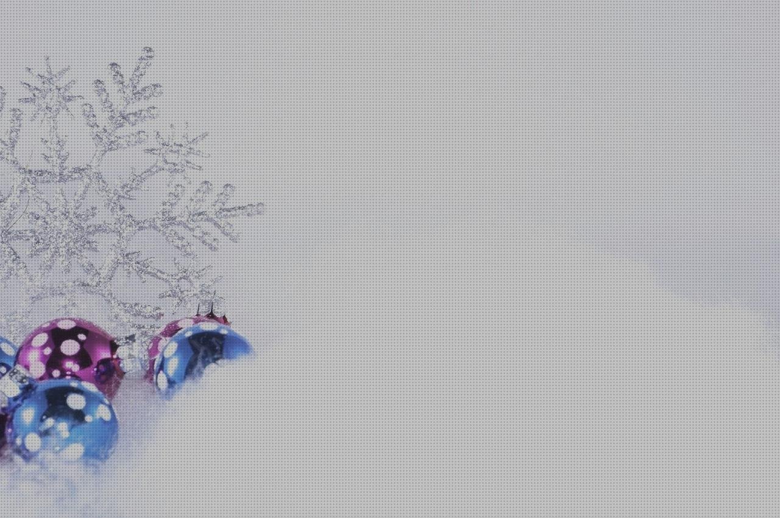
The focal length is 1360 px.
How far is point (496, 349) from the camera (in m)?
0.512
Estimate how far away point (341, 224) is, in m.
0.654
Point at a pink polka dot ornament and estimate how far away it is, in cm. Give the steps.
Pixel: (72, 354)
Opposite edges: (22, 342), (124, 373)
Span in the image = √((124 - 22)² + (373 - 342)²) = 107 px
Real span ≈ 3.9 cm
Depth = focal length · real span / span in the image = 1360 · 3.9 / 107 = 49.6 cm
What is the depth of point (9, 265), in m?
0.533
